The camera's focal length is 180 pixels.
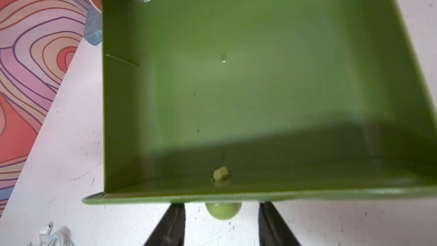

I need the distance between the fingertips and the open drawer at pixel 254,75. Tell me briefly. Estimated at 8.4 centimeters.
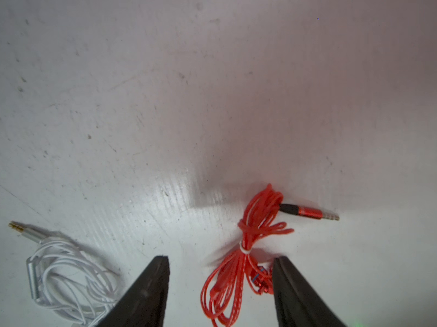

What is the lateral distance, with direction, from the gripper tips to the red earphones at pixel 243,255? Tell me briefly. From here, 1.2 centimeters right.
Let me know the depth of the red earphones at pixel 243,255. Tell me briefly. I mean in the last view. 12.5 centimeters or so.
